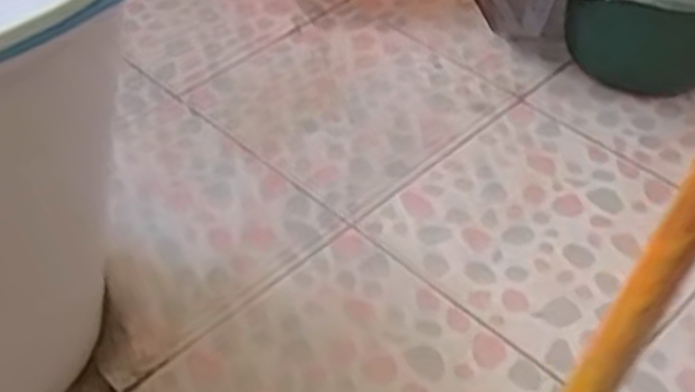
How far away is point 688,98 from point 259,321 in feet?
2.019

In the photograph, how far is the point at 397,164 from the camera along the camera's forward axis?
1076mm

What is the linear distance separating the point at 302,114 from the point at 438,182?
20.4 cm

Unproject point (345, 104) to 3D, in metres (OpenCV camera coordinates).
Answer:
(-0.003, -0.116, 1.166)

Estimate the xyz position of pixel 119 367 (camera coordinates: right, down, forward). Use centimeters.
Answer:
(-21.4, 16.0, 86.4)

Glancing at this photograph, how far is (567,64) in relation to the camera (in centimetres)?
120.7

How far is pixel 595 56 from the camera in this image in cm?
119.5

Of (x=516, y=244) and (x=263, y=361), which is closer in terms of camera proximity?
(x=263, y=361)

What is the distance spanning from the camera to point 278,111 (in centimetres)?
115.4

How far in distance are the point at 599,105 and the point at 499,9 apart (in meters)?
0.219

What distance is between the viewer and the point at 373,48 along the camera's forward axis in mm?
1238

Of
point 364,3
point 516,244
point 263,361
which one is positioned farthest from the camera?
point 364,3

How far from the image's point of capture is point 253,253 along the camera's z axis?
38.18 inches

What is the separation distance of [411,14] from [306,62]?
0.587 feet

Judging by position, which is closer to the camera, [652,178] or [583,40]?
[652,178]

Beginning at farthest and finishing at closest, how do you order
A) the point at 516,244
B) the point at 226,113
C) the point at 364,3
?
the point at 364,3, the point at 226,113, the point at 516,244

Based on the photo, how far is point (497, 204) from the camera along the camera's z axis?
104.2 cm

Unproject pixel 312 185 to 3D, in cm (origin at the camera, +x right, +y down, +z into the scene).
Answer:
(-4.0, -1.2, 104.6)

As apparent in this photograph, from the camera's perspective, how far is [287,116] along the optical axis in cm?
114.9

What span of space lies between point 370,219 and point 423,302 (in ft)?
0.396

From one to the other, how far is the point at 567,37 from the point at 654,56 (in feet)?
0.362

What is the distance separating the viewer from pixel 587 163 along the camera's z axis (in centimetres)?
108.3

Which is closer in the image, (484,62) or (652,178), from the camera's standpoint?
(652,178)
